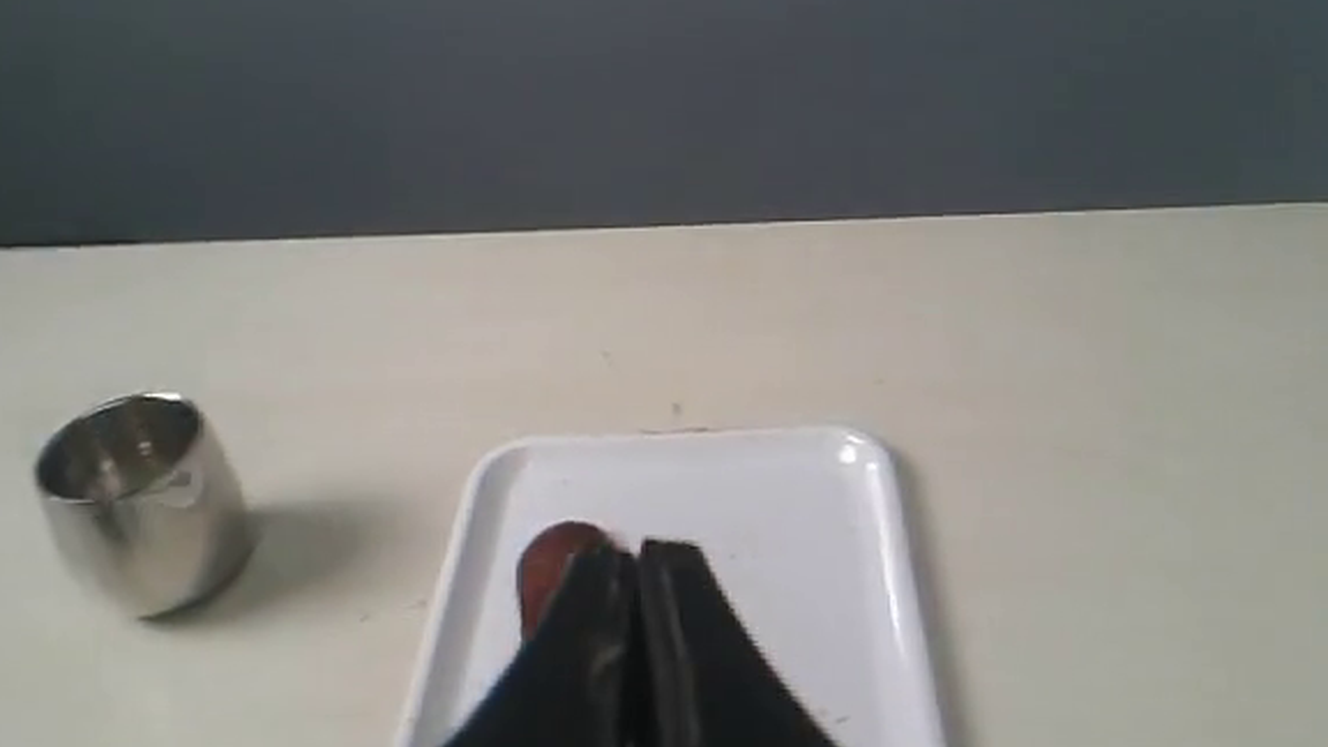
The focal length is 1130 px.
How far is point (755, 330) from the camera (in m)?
0.62
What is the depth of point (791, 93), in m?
0.90
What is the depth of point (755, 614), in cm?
45.9
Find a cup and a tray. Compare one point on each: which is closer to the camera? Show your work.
Cup: at (137, 508), depth ≈ 45.3 cm
Tray: at (794, 512), depth ≈ 50.3 cm
Depths: 45.3 < 50.3
Answer: cup
